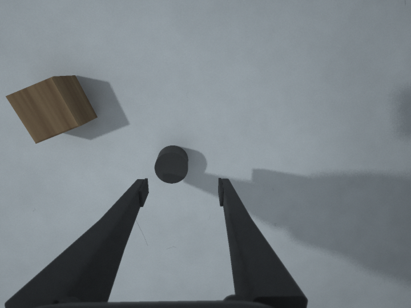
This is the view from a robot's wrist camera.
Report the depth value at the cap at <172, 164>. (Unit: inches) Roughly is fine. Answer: 6 inches
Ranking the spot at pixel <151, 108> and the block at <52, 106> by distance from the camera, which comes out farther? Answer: the spot at pixel <151, 108>
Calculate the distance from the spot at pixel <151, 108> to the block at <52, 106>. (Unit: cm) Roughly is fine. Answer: 6 centimeters
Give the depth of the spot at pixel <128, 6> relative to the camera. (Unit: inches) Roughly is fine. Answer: 6 inches
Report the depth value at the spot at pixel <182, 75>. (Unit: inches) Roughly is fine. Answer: 6 inches
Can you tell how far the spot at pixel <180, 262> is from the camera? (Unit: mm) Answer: 205 millimeters
